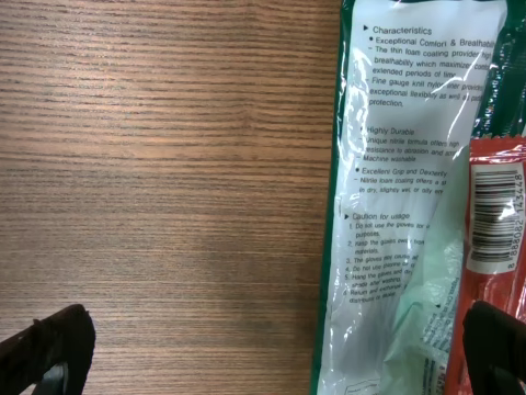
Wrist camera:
(1) To pass between the red sachet at (515,188) and the pack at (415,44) without going around either, which side of the red sachet at (515,188) should the fingers skim past, left or right?
(A) left (B) right
Solution: (A) left
(2) If the image were displayed upside down on a monitor, which of the pack or the red sachet at (515,188) would a viewer see further up the screen?
(A) the red sachet (B) the pack
Solution: (A) the red sachet
(3) Annotating this image, I draw a line starting at the gripper and ending at the pack. Does it head left or right?
(A) left (B) right
Solution: (B) right
